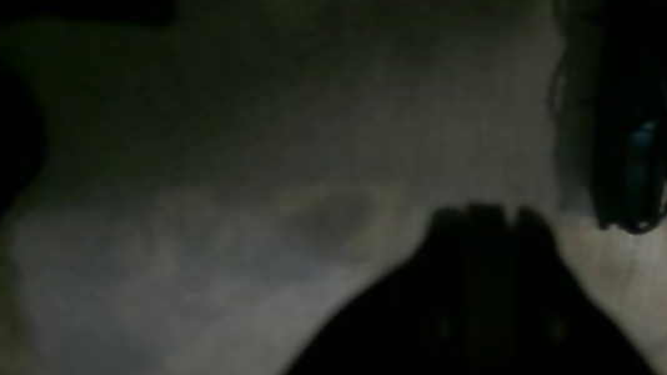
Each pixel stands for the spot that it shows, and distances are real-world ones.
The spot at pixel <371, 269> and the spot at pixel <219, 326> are 8.8 inches apart.
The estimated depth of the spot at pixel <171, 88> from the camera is 27.2 inches.
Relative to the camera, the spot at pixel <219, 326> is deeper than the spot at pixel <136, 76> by 7.1 inches.
